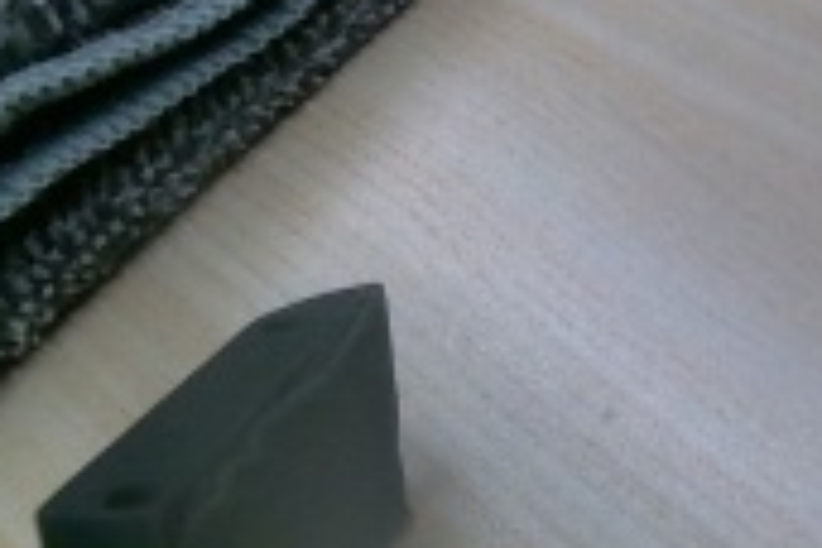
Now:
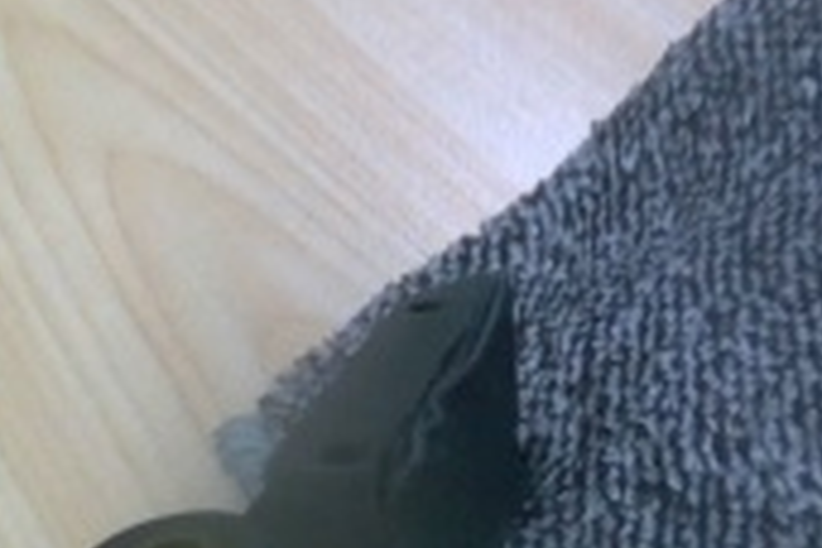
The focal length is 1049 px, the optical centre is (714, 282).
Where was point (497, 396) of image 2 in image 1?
out of view
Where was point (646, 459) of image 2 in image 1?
out of view
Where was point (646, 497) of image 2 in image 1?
out of view
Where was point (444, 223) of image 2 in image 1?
out of view
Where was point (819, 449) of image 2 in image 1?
out of view
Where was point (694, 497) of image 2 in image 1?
out of view
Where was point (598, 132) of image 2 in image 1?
out of view
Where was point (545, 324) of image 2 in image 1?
out of view
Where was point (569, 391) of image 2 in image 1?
out of view
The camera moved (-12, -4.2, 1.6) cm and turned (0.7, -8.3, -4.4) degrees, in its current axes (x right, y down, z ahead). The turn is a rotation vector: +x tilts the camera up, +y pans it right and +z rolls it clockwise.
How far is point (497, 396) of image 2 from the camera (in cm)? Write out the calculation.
In image 1: out of view, so can't triangulate
Depth by eye: about 9.1 cm
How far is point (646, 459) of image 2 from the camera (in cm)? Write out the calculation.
In image 1: out of view, so can't triangulate
Depth by eye: about 10.0 cm
